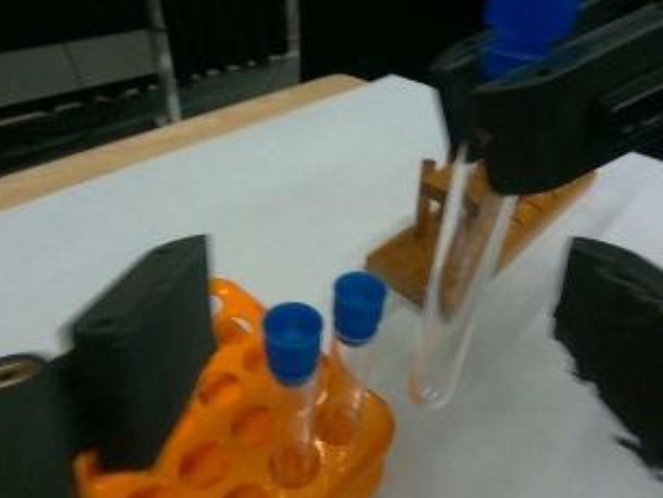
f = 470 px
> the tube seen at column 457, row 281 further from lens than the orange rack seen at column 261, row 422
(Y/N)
N
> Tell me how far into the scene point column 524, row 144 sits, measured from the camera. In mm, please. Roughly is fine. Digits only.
84
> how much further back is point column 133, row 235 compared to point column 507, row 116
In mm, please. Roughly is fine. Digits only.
266
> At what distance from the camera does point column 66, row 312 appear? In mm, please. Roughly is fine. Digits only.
287
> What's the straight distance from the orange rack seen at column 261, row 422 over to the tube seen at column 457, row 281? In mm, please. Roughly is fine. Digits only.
110
